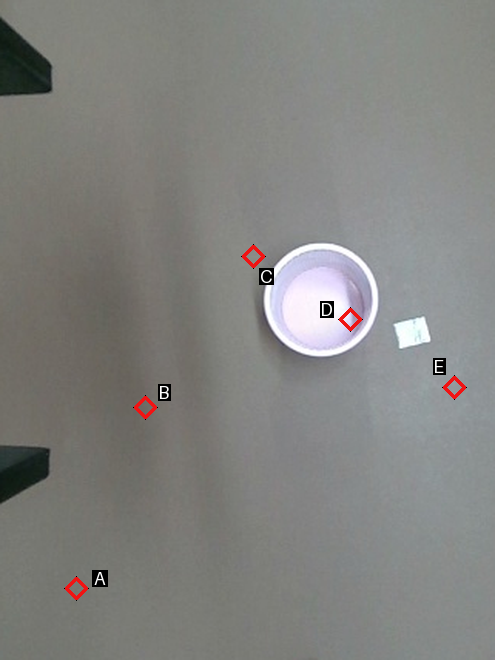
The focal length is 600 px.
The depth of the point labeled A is 0.59 meters.
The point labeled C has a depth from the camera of 0.58 meters.
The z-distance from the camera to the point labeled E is 0.55 meters.
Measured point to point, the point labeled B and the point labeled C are 0.18 meters apart.
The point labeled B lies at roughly 0.59 meters from the camera.
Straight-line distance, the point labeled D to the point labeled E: 0.11 meters.
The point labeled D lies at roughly 0.55 meters from the camera.
